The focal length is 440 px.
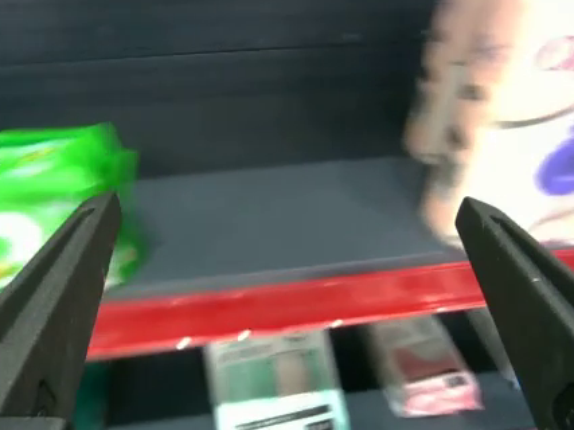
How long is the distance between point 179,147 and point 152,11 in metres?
0.146

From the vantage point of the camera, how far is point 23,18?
43.9 cm

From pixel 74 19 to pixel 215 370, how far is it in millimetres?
448

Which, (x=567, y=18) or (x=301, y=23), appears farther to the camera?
(x=301, y=23)

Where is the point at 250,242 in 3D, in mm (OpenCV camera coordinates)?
(-28, 22, 348)

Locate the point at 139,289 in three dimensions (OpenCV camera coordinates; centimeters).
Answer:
(-10.3, 5.2, 30.5)

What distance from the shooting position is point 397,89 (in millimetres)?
554

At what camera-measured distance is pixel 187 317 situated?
31.1 cm

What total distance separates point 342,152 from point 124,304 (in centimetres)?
25.7

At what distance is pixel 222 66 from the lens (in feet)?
1.656

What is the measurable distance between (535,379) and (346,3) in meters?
0.477

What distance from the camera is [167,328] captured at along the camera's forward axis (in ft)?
1.016

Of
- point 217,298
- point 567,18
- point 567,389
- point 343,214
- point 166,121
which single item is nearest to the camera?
point 567,389

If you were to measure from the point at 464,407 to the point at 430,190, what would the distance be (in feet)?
1.452

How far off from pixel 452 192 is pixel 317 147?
15.9 cm

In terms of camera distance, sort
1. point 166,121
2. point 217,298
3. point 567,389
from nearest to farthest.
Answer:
1. point 567,389
2. point 217,298
3. point 166,121

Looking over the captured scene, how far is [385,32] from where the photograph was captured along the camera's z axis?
519 mm

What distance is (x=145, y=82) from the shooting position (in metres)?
0.498

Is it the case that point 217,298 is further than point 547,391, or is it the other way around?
point 217,298

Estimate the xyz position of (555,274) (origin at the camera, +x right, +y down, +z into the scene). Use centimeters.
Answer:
(5.9, 1.3, 10.1)

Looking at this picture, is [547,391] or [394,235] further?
[394,235]

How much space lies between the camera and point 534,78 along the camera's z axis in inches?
10.51

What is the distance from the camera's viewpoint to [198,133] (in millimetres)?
467
